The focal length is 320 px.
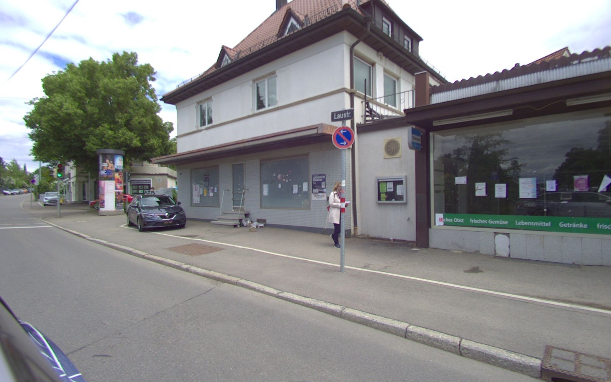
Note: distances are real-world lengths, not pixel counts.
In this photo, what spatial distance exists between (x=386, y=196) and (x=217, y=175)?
8.02 meters

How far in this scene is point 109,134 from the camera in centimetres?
2073

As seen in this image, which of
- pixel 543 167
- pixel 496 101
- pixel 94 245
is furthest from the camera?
pixel 543 167

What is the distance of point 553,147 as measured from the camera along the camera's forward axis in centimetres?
1139

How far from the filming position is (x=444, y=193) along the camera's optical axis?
29.6 ft

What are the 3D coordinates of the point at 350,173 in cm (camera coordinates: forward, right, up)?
(1004, 158, 49)

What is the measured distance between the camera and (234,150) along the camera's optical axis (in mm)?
12047

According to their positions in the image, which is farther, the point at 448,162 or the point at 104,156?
the point at 104,156

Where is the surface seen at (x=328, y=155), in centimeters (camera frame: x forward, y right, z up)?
(1029, 90, 108)

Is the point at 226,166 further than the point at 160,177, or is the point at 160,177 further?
the point at 160,177

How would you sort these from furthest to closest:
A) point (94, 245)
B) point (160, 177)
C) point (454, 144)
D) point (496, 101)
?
point (160, 177)
point (94, 245)
point (454, 144)
point (496, 101)

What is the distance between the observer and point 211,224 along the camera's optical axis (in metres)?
14.2

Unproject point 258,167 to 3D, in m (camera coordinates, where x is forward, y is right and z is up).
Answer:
(12.67, -1.68, 0.86)

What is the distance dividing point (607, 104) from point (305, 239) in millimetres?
7442

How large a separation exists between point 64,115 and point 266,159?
14.8 m

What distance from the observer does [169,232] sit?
40.8 ft

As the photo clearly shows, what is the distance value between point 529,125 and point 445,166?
2.30m

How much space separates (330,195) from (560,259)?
510cm

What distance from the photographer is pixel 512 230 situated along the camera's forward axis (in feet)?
22.8

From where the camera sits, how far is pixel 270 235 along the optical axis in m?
10.4

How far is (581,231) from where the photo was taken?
20.4ft

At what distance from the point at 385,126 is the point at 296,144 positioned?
293 cm

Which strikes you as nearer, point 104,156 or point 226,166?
point 226,166
